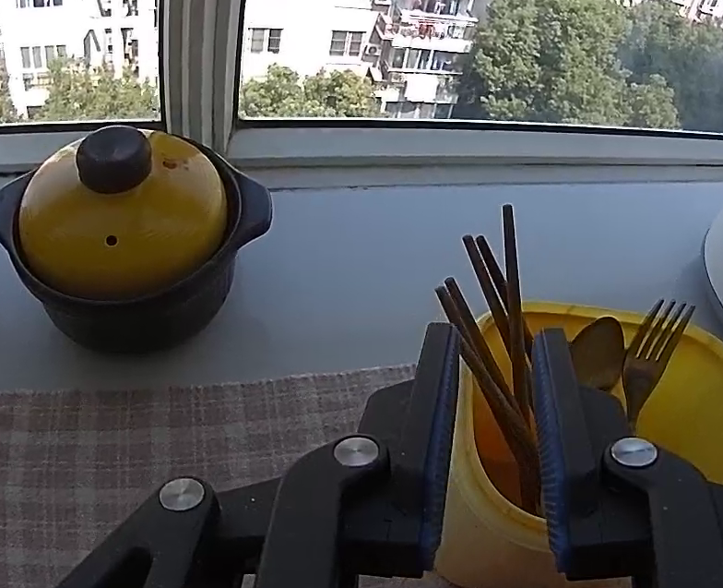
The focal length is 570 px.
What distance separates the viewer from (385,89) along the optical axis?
52.0cm

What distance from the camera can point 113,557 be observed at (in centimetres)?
6.6

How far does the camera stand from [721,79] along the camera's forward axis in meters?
0.587

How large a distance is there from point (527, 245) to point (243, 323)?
259 millimetres

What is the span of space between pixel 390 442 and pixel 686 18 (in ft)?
2.092

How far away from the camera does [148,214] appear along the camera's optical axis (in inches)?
12.51

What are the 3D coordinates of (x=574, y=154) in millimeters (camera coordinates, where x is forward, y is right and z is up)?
(579, 233, 151)

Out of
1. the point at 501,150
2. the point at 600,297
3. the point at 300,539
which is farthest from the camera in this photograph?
the point at 501,150

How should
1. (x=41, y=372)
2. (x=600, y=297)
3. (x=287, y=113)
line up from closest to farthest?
(x=41, y=372) → (x=600, y=297) → (x=287, y=113)

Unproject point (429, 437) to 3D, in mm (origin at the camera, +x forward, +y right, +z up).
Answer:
(88, 10, -23)

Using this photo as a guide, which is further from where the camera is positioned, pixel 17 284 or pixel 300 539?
pixel 17 284

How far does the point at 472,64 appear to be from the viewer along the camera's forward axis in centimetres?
51.7

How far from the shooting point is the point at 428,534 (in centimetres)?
7.4

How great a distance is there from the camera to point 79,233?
0.993 feet

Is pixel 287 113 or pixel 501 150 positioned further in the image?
pixel 501 150

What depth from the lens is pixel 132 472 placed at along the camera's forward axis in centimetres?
30.9

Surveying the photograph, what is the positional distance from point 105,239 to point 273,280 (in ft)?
0.489

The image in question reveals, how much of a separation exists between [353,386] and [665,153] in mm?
506

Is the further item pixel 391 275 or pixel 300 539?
pixel 391 275

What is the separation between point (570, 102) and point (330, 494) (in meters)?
0.602

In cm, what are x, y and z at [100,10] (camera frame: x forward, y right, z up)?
(40.0, -23.3, 21.9)

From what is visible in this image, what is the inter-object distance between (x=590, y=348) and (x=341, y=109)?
0.365 m

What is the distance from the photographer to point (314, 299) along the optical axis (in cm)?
42.0
